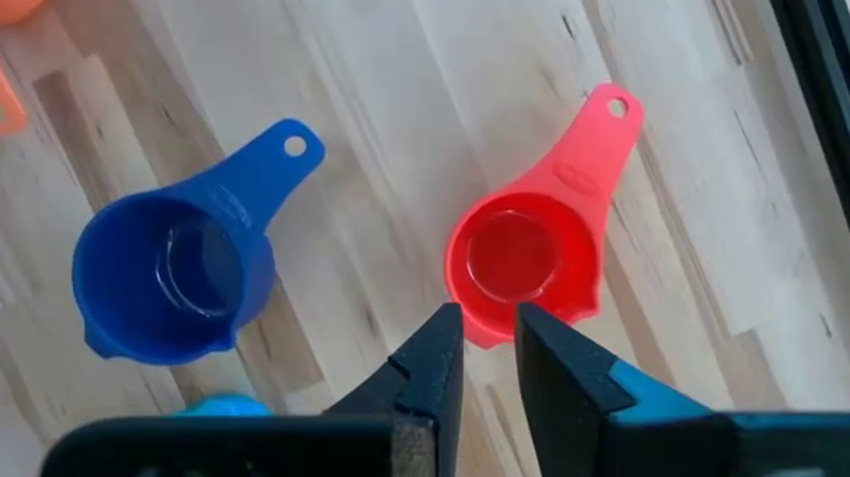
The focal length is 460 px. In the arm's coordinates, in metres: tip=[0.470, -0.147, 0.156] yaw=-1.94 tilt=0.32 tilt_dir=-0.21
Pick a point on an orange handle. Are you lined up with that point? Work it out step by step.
Orange handle: pixel (10, 116)
Spot straight below the gripper: (482, 263)
Error right in the image: about -0.244 m
Error up in the image: about 0.078 m
Image right, in the arm's axes = (cos(yaw), sin(yaw)) = (cos(-1.94), sin(-1.94)) = (-0.361, -0.933)
Image up, in the arm's axes = (-sin(yaw), cos(yaw)) = (0.933, -0.361)
Move = error right * image right + error up * image up = -0.244 * (-0.361, -0.933) + 0.078 * (0.933, -0.361) = (0.161, 0.199) m
New position = tip + move = (0.470, -0.147) + (0.161, 0.199) = (0.631, 0.052) m
Distance to move = sqrt(0.161^2 + 0.199^2) = 0.256 m
Lined up (within 0.02 m)? 0.256 >= 0.02, so no
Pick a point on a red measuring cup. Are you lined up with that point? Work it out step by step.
Red measuring cup: pixel (527, 239)
Spot straight below the gripper: (482, 263)
Error right in the image: about 0.026 m
Error up in the image: about 0.014 m
Image right, in the arm's axes = (cos(yaw), sin(yaw)) = (cos(-1.94), sin(-1.94)) = (-0.361, -0.933)
Image up, in the arm's axes = (-sin(yaw), cos(yaw)) = (0.933, -0.361)
Move = error right * image right + error up * image up = 0.026 * (-0.361, -0.933) + 0.014 * (0.933, -0.361) = (0.004, -0.029) m
New position = tip + move = (0.470, -0.147) + (0.004, -0.029) = (0.474, -0.176) m
Distance to move = sqrt(0.004^2 + (-0.029)^2) = 0.029 m
Lined up (within 0.02 m)? 0.029 >= 0.02, so no
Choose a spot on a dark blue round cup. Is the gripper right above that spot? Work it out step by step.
Dark blue round cup: pixel (175, 272)
Spot straight below the gripper: (482, 263)
Error right in the image: about -0.181 m
Error up in the image: about -0.006 m
Image right, in the arm's axes = (cos(yaw), sin(yaw)) = (cos(-1.94), sin(-1.94)) = (-0.361, -0.933)
Image up, in the arm's axes = (-sin(yaw), cos(yaw)) = (0.933, -0.361)
Move = error right * image right + error up * image up = -0.181 * (-0.361, -0.933) + (-0.006) * (0.933, -0.361) = (0.060, 0.171) m
New position = tip + move = (0.470, -0.147) + (0.060, 0.171) = (0.530, 0.024) m
Distance to move = sqrt(0.060^2 + 0.171^2) = 0.181 m
Lined up (within 0.02 m)? 0.181 >= 0.02, so no
